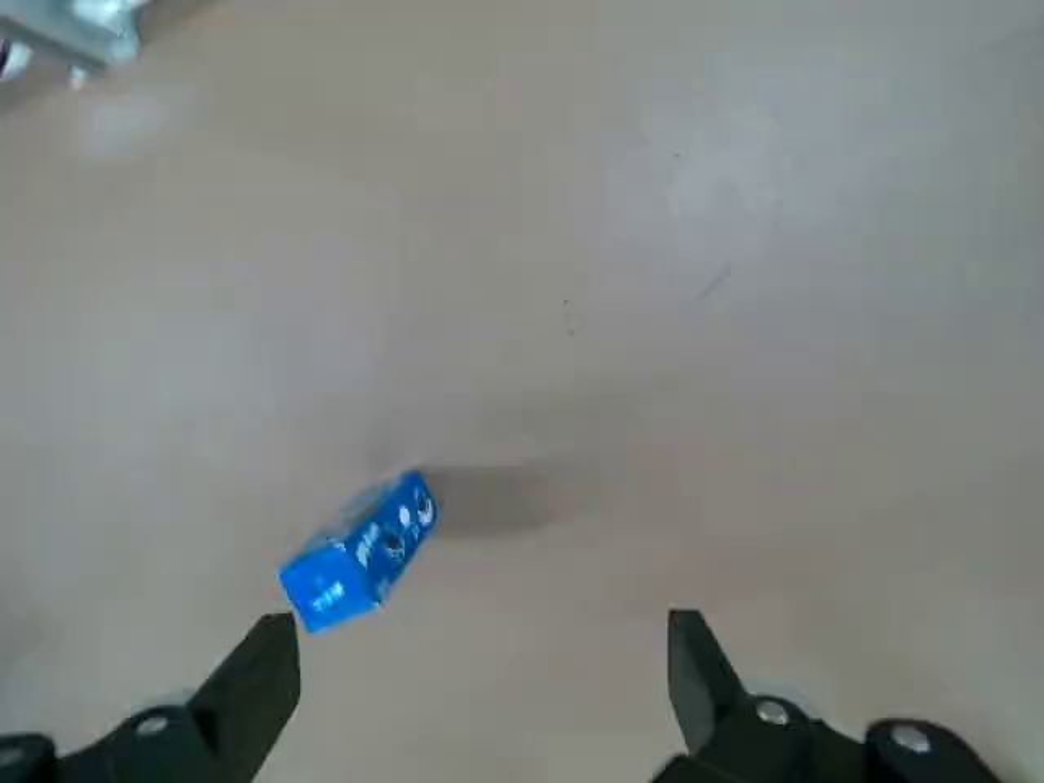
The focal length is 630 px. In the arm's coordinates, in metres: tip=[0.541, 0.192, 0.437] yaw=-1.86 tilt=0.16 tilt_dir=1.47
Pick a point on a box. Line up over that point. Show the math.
Box: pixel (346, 570)
Going straight down, the gripper lands at: (590, 385)
Offset right in the image ≈ -0.156 m
Offset up in the image ≈ -0.105 m
Image right, in the arm's axes = (cos(yaw), sin(yaw)) = (cos(-1.86), sin(-1.86)) = (-0.285, -0.958)
Image up, in the arm's axes = (-sin(yaw), cos(yaw)) = (0.958, -0.285)
Move = offset right * image right + offset up * image up = -0.156 * (-0.285, -0.958) + (-0.105) * (0.958, -0.285) = (-0.056, 0.179) m
Target = tip + move = (0.541, 0.192) + (-0.056, 0.179) = (0.485, 0.371) m
Length of the move = sqrt((-0.056)^2 + 0.179^2) = 0.188 m
Lined up before moving (within 0.02 m)? 0.188 >= 0.02, so no
